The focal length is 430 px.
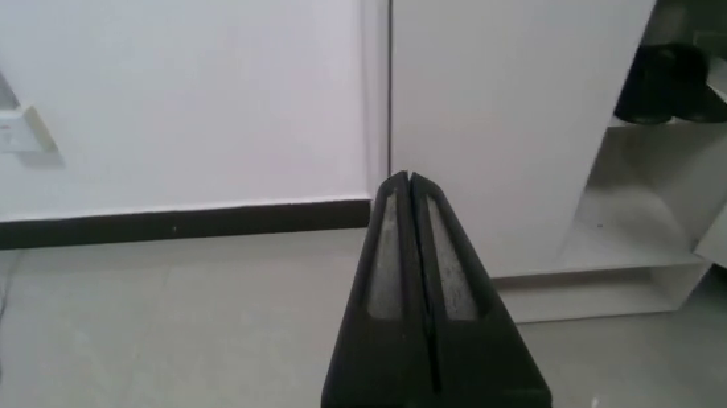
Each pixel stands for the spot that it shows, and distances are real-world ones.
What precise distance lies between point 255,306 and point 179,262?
16.8 cm

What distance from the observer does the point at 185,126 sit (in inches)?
25.34

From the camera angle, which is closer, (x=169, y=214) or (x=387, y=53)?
(x=387, y=53)

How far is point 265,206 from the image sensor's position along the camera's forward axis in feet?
2.401

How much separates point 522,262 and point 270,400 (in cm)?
38.1

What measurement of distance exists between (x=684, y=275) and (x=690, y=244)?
0.252 ft

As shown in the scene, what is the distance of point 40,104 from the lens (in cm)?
60.8

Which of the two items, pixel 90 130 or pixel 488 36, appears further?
pixel 90 130

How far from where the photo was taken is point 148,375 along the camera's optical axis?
0.597 meters

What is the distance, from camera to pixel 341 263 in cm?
72.5

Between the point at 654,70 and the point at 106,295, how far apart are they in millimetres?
844

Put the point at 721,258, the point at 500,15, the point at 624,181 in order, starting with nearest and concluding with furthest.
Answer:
the point at 500,15, the point at 721,258, the point at 624,181

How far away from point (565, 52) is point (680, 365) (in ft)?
1.708

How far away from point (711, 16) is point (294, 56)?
1.784 feet

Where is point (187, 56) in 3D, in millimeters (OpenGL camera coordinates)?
(-242, 202, -586)

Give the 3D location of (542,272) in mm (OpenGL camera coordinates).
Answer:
(238, -92, -569)

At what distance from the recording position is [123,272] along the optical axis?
716 millimetres

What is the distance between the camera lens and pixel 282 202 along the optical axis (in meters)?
0.737

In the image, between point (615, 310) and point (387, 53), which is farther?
point (615, 310)

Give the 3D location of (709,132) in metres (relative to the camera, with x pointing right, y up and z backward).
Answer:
(0.444, 0.092, -0.539)

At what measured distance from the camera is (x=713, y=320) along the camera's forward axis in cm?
66.0

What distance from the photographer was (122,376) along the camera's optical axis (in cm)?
59.6

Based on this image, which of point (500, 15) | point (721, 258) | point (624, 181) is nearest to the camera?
point (500, 15)
